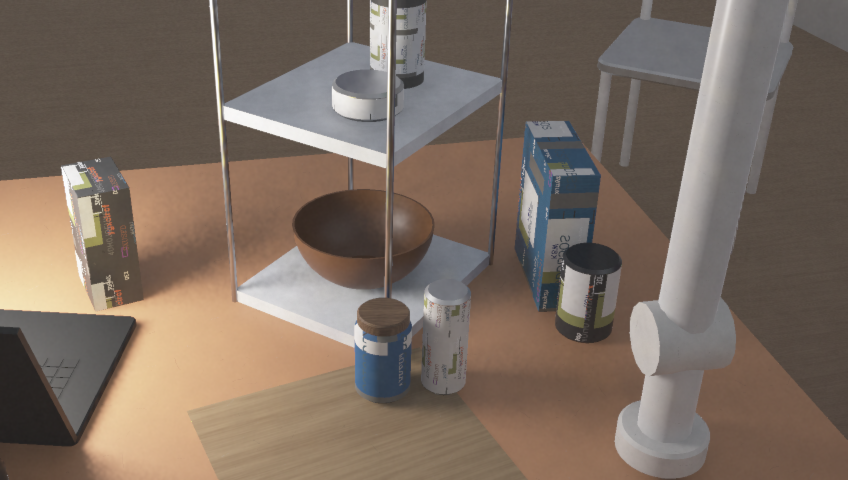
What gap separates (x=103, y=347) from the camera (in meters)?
1.266

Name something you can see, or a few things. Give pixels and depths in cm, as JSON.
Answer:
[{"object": "box", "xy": [103, 232], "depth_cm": 130.3}, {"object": "can", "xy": [587, 292], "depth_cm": 128.2}]

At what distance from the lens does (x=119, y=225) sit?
130.9 cm

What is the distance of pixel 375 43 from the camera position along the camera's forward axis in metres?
1.284

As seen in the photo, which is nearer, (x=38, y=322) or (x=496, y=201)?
(x=38, y=322)

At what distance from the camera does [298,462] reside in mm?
1121

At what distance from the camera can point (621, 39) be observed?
278.1cm

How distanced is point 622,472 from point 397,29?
22.81 inches

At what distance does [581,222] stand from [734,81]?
0.442 m

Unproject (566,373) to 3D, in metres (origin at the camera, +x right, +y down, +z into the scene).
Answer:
(0.174, 0.163, 1.270)

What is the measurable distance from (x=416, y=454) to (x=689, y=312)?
33.4 centimetres

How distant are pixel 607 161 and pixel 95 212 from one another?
2.145m

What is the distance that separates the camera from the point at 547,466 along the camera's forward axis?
1128 mm

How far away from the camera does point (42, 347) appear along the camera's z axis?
126.3 centimetres

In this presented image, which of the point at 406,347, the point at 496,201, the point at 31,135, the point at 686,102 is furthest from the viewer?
the point at 686,102

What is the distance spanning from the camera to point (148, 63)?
12.368ft

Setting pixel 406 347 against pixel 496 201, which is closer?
pixel 406 347

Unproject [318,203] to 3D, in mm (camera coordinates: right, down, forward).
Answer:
(-146, -50, 1437)
